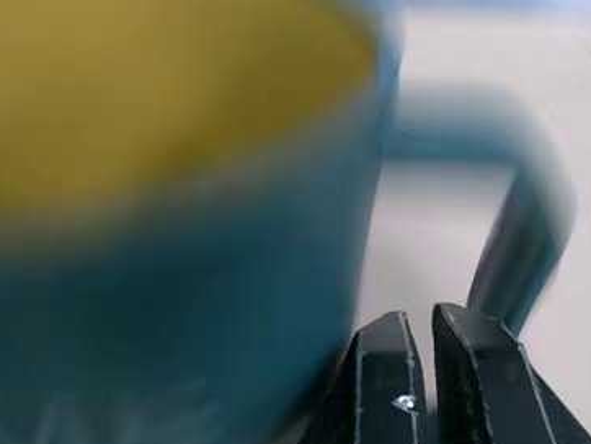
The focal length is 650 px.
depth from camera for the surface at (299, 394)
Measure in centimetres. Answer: roughly 7.2 centimetres
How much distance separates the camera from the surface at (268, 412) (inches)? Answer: roughly 2.7 inches
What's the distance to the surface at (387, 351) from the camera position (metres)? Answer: roughly 0.068 metres
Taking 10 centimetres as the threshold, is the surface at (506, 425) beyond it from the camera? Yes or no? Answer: no
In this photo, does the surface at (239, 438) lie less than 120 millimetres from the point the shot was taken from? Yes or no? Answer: yes
